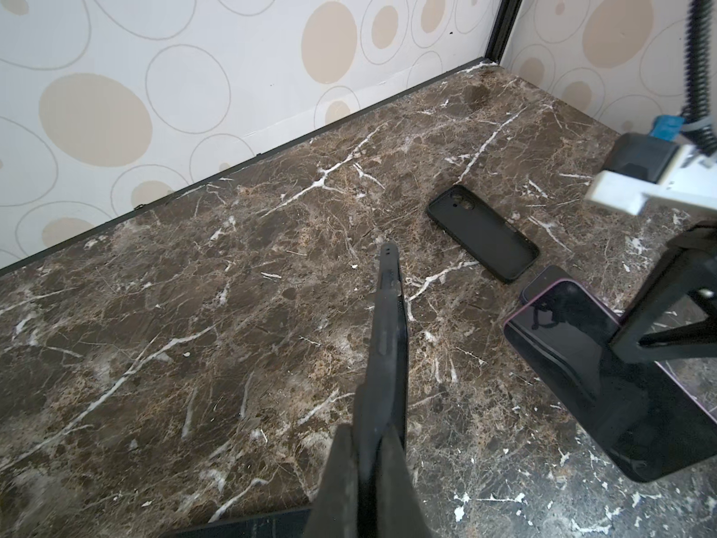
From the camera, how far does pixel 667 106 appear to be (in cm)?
51.6

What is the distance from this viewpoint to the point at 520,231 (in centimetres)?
41.3

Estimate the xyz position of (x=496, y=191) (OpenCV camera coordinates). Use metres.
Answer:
(0.208, -0.109, 0.451)

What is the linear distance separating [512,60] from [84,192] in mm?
844

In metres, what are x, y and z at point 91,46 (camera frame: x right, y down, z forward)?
(-0.286, -0.222, 0.327)

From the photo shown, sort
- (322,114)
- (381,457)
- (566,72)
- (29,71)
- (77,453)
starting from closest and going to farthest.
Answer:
(381,457)
(77,453)
(29,71)
(322,114)
(566,72)

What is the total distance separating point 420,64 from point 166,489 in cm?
72.5

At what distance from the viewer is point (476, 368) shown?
0.32 m

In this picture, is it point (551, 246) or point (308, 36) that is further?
point (308, 36)

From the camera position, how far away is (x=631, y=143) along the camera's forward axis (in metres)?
0.20

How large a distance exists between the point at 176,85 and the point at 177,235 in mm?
181

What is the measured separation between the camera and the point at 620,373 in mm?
231

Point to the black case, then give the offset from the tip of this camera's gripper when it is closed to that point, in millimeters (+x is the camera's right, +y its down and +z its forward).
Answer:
(484,234), offset (170, -94, 311)

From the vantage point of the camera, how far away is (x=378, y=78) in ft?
1.88

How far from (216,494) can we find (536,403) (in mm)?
310

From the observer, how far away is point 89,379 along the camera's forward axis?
0.31 meters

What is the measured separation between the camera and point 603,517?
10.02 inches

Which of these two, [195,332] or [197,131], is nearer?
[195,332]
